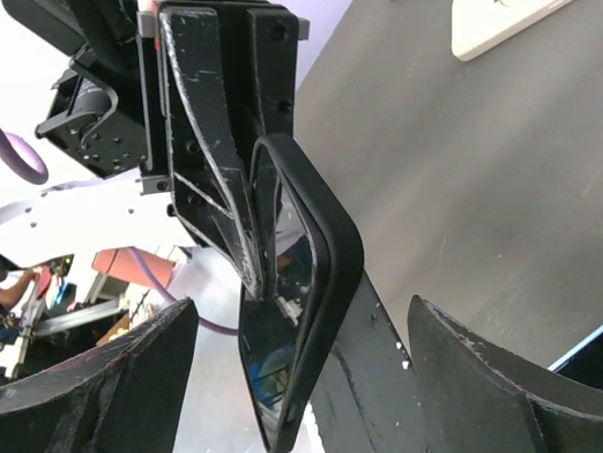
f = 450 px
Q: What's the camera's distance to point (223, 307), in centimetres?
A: around 62.7 centimetres
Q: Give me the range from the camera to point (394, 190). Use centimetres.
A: around 41.7 centimetres
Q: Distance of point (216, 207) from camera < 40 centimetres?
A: yep
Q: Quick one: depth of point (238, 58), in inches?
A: around 8.2 inches
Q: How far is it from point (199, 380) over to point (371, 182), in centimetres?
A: around 37.2 centimetres
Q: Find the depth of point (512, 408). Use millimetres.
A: around 72 millimetres
